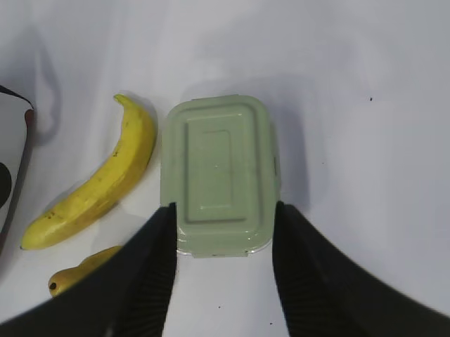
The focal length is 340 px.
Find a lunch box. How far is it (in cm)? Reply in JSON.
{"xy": [216, 173], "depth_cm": 30.4}
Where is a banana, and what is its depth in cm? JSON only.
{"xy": [98, 189], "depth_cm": 34.6}
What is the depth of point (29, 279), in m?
0.38
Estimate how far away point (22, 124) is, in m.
0.41
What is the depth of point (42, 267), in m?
0.38
